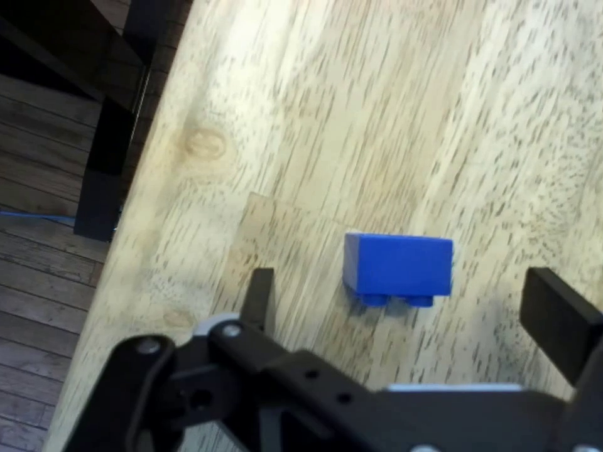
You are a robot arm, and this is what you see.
**What's the camera's distance to the blue block located at [404, 267], in centimetres?**
In camera coordinates, the blue block located at [404, 267] has a depth of 15.0 cm.

**In this photo, does the surface at [598, 407] lie less than 19 cm from the point the shot was taken from?**
yes

**Let me know the depth of the surface at [399, 150]. In centimetres, please.**
Looking through the camera, the surface at [399, 150] is about 17.9 cm away.

**i need the depth for the surface at [363, 113]
In centimetres, please.**
The distance from the camera to the surface at [363, 113] comes out to 17.8 cm.

**Which is more close to camera, the surface at [300, 402] or the surface at [252, 252]?**
Between the surface at [252, 252] and the surface at [300, 402], the nearer to the camera turns out to be the surface at [300, 402].

**From the camera, how far is the surface at [267, 18], in centimetres?**
In camera coordinates, the surface at [267, 18] has a depth of 17.6 cm.

